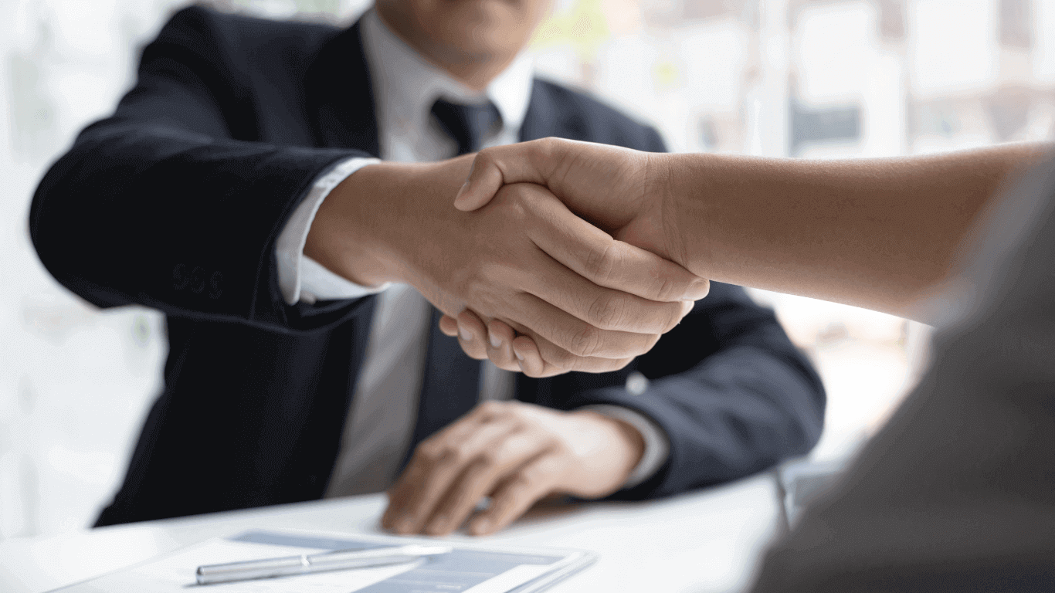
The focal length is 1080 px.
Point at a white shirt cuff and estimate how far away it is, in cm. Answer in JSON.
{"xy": [296, 236], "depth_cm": 57.5}
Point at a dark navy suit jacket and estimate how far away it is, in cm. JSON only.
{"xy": [302, 362], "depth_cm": 77.7}
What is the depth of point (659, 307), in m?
0.553
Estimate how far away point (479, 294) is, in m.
0.567
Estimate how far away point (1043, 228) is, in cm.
25.8
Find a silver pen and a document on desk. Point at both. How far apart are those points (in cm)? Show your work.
Silver pen: pixel (316, 563), depth ≈ 49.4 cm
Document on desk: pixel (388, 577), depth ≈ 48.5 cm
Offset in the image plane ≈ 3.5 cm
Depth offset = 49.4 - 48.5 = 0.9 cm
Total distance = √(offset in the image plane² + depth offset²) = √(3.5² + 0.9²) = 3.6 cm
